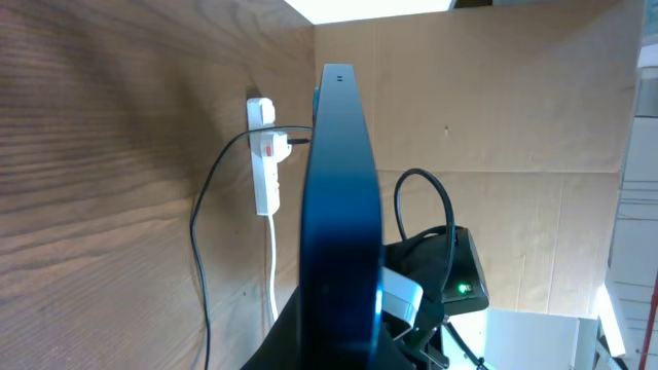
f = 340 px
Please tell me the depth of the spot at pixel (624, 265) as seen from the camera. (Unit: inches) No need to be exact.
123
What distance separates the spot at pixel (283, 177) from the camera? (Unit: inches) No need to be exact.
29
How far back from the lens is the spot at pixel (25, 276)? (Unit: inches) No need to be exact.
9
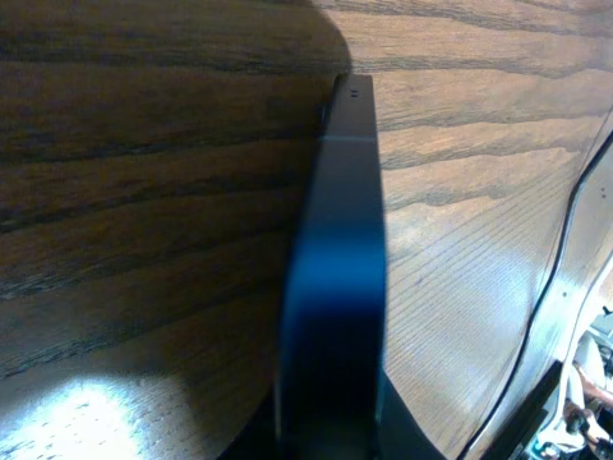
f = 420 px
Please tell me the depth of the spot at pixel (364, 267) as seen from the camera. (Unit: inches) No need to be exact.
2
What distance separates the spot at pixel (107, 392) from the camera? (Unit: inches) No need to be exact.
3
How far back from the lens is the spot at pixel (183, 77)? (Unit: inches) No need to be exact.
3
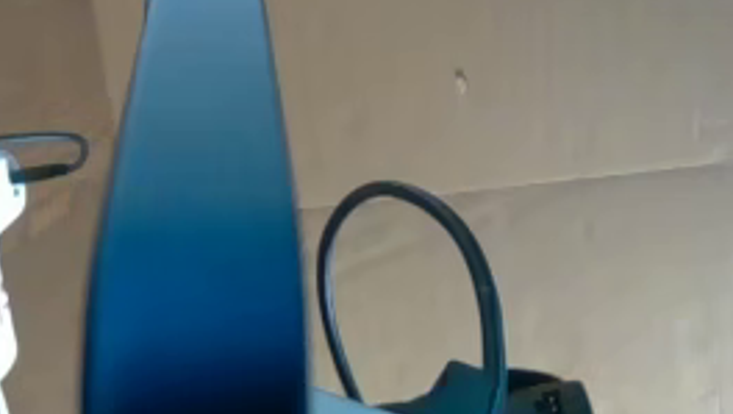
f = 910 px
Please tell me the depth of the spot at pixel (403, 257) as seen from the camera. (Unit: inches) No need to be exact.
37
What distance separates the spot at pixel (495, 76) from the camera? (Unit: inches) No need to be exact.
35
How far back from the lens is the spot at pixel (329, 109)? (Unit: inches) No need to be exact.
36
